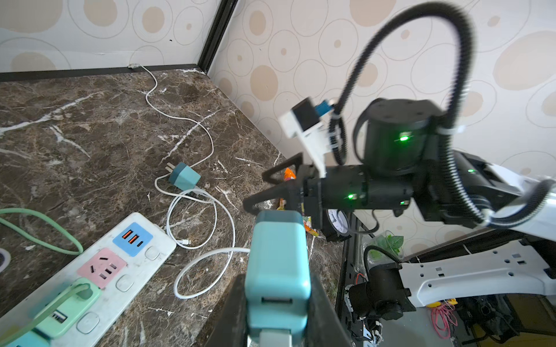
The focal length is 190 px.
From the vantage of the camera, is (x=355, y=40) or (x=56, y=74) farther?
(x=355, y=40)

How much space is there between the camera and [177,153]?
417mm

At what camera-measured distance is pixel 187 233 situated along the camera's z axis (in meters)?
0.341

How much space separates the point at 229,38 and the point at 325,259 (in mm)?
701

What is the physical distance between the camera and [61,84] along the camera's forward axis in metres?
0.350

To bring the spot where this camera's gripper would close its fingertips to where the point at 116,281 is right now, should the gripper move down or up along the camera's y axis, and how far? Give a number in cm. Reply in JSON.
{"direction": "down", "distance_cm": 7.1}

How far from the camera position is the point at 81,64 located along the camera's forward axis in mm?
406

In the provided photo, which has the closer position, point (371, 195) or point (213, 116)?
point (371, 195)

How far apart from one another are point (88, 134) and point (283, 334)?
428 millimetres

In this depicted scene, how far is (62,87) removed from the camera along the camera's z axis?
34.8cm

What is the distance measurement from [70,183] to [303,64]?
23.06 inches

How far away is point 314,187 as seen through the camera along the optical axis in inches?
8.79

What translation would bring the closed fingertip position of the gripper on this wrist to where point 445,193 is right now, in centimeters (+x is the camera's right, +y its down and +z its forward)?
(17.7, -3.2, 10.6)

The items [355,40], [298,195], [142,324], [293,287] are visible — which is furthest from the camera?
[355,40]

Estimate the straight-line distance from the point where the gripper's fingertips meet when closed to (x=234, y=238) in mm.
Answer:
313

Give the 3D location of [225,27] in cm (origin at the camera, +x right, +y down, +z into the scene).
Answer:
(-16.0, -43.8, 62.2)

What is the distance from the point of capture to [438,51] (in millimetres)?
461

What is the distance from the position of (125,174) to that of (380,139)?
38.9cm

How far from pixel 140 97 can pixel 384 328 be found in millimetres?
800

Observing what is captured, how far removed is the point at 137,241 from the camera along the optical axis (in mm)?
267

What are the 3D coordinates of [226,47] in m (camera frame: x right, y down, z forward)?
(-0.166, -0.400, 0.658)

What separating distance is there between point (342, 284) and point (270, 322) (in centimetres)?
50.5

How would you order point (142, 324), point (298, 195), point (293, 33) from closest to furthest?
point (298, 195)
point (142, 324)
point (293, 33)

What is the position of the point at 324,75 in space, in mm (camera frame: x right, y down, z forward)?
(146, -273, 578)

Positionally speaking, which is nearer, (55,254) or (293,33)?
(55,254)

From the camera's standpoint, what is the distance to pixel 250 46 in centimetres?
62.4

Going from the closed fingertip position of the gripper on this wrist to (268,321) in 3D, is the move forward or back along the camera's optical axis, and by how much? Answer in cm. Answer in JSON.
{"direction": "back", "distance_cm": 1.7}
